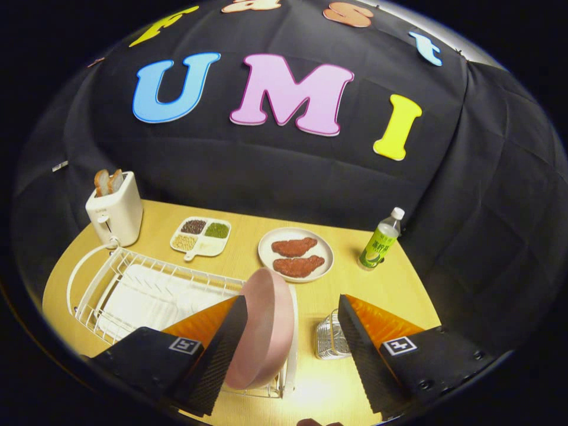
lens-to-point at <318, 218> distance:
30.0 inches
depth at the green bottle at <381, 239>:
16.8 inches
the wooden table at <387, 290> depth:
16.9 inches
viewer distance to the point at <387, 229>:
16.5 inches
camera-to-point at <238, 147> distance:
22.6 inches
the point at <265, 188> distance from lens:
26.3 inches
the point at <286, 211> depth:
28.7 inches
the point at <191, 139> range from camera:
21.2 inches
